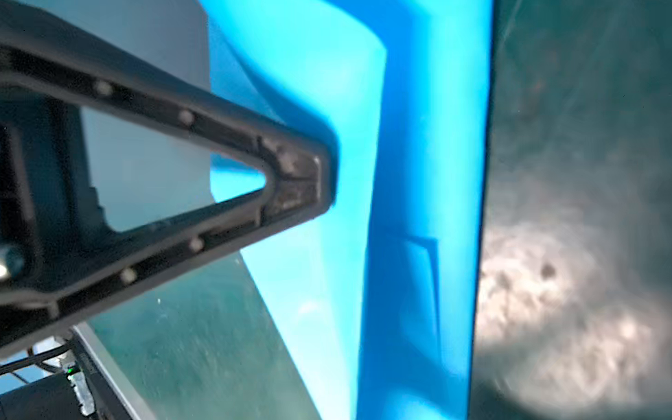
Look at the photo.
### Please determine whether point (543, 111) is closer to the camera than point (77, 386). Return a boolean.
True

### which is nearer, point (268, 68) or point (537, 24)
point (537, 24)

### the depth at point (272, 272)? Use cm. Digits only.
14.2

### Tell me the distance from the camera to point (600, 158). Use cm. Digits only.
7.0

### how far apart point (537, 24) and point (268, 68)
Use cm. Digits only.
5.6

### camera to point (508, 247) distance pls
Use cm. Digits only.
8.4

